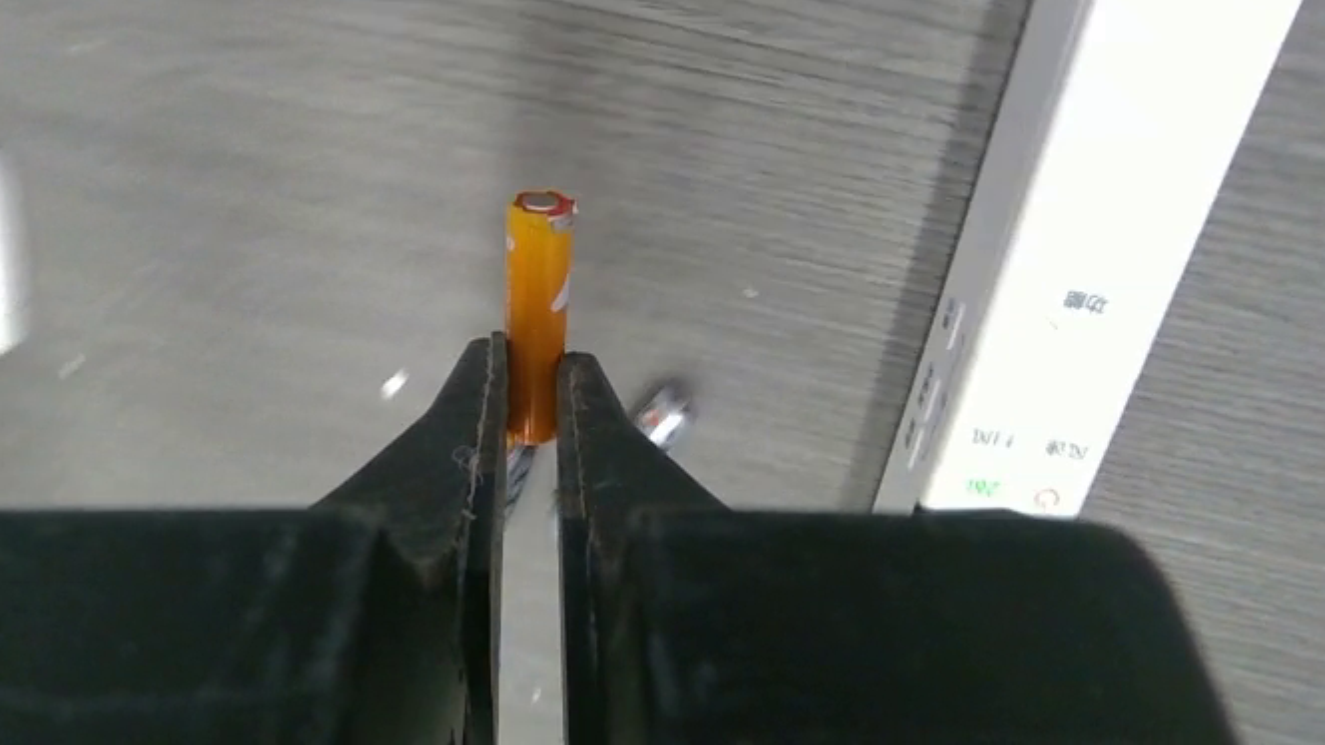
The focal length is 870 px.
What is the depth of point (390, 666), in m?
0.041
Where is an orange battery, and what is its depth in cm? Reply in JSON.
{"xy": [543, 210], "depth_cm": 13.1}
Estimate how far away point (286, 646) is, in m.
0.031
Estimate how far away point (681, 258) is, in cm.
17.7
